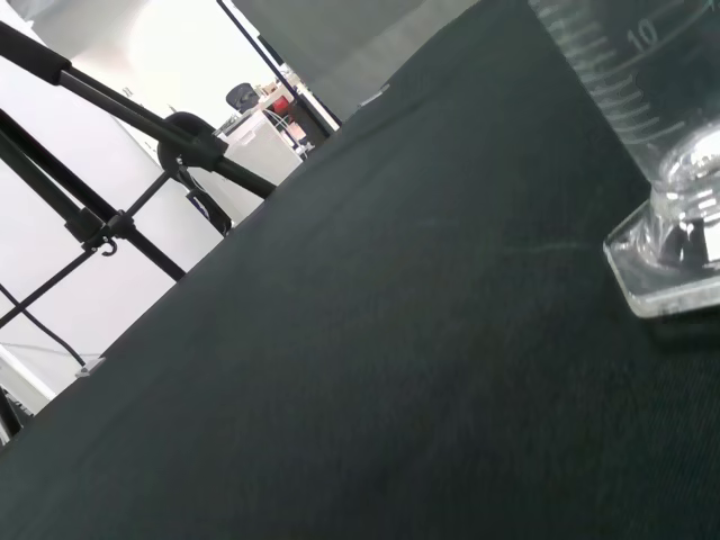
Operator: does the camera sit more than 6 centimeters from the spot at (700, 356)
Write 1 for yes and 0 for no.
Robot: 1
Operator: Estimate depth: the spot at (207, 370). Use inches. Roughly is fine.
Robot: The spot at (207, 370) sits about 13 inches away.
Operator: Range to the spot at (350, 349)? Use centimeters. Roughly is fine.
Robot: 23 centimeters or so.
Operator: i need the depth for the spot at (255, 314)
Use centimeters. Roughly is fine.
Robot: It's about 35 centimeters away.
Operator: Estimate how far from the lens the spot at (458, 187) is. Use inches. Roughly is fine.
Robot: Around 12 inches.
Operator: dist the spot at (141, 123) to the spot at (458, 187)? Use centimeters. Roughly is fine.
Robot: Looks like 52 centimeters.
